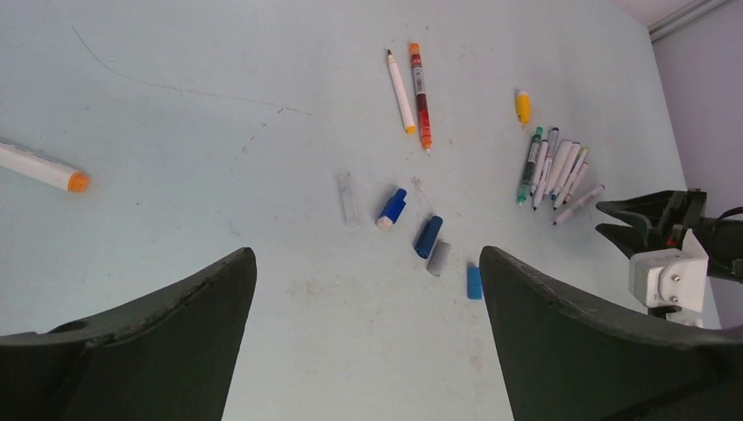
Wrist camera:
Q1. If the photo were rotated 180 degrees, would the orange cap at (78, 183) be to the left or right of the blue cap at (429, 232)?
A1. Right.

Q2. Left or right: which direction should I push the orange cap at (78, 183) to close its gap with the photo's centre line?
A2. Right.

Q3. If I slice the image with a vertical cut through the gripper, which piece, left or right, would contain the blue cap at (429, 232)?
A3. Right.

